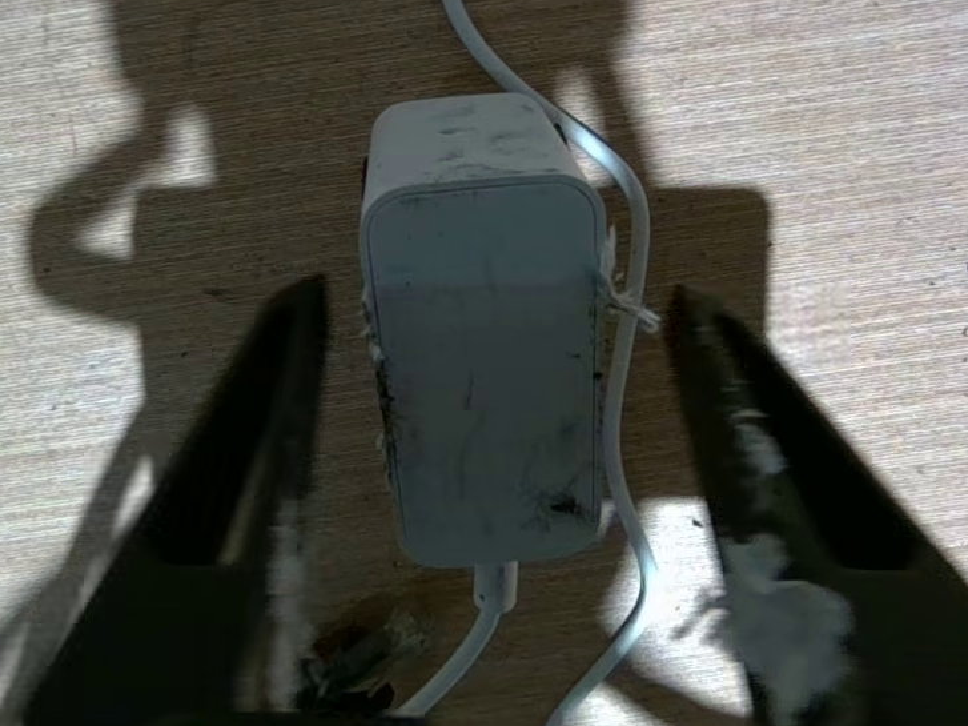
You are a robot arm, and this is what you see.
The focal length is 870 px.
The white adapter has a depth from the camera of 11 centimeters.
In real life, the white adapter is about 7 centimeters long.
For the white adapter, the width is 3 centimeters.
